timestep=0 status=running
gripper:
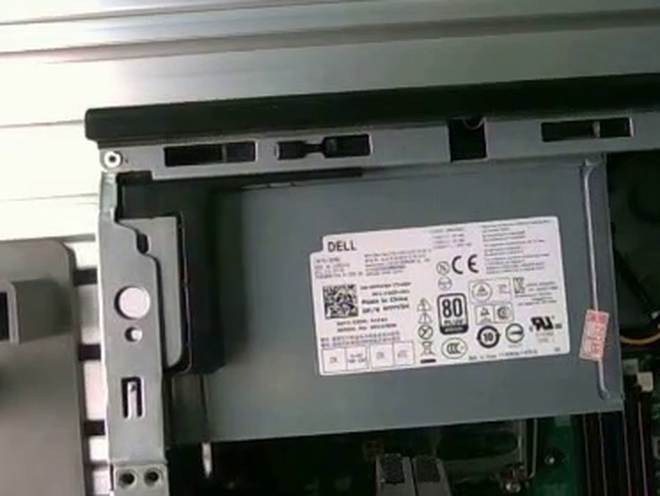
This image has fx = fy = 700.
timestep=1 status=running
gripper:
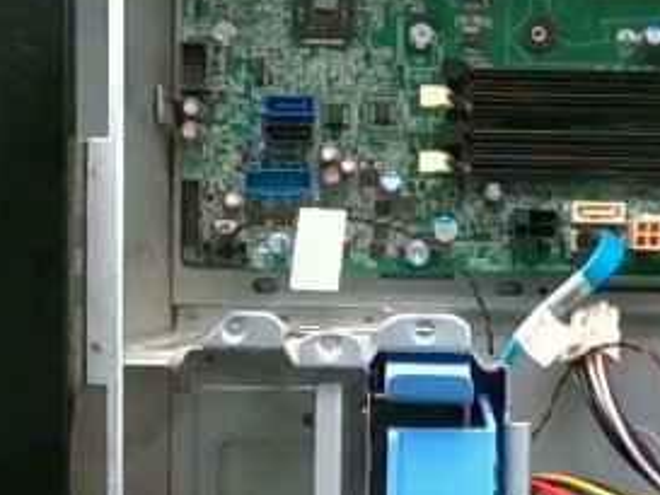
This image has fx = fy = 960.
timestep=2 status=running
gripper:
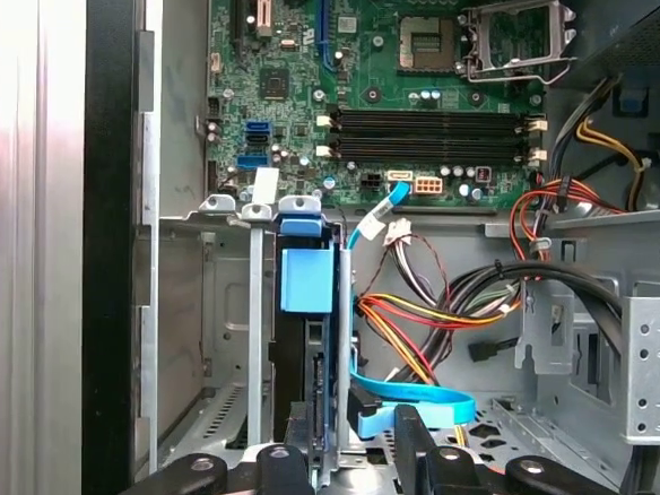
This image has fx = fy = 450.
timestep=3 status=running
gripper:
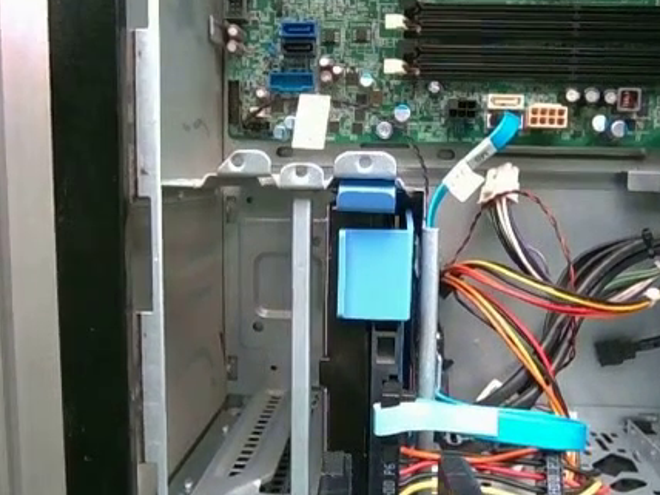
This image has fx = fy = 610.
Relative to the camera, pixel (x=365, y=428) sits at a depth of 18.3 centimeters.
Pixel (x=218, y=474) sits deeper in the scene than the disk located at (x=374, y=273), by 6.1 centimeters.
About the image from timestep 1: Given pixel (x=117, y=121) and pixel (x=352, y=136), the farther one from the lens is pixel (x=352, y=136).
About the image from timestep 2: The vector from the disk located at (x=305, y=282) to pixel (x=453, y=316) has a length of 11.8 centimeters.
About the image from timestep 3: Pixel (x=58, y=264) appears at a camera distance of 16.5 centimeters.
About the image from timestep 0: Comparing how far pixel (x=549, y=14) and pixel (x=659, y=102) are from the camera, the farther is pixel (x=549, y=14).
